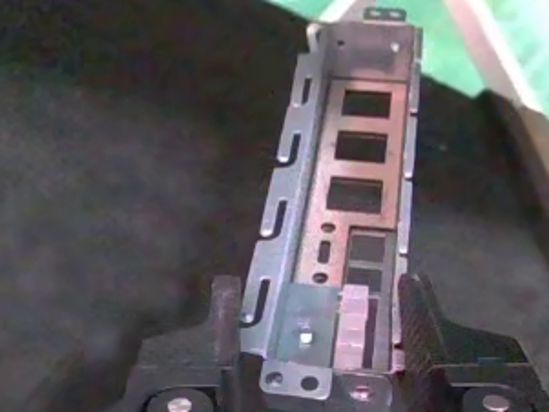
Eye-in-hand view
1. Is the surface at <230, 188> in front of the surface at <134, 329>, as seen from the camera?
no
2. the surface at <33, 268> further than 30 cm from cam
no
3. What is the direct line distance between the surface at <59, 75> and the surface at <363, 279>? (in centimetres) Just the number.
9.7
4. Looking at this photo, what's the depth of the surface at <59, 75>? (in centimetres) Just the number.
21.2
